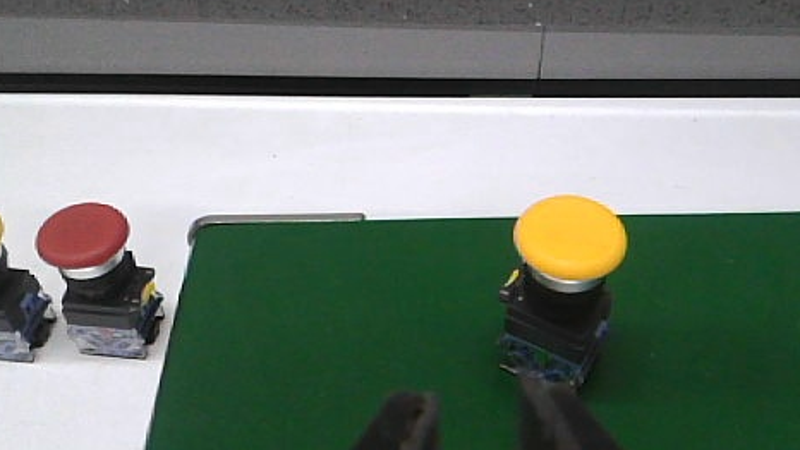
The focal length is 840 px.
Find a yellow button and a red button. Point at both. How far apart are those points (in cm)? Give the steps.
Yellow button: pixel (569, 236), depth: about 28.9 cm
Red button: pixel (81, 236), depth: about 37.2 cm
Difference across the image: about 20.5 cm
Depth difference = 37.2 - 28.9 = 8.3 cm
Total distance = sqrt(difference across the image^2 + depth difference^2) = sqrt(20.5^2 + 8.3^2) = 22.1 cm
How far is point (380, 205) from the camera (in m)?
0.50
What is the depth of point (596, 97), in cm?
58.8
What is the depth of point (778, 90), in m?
0.59
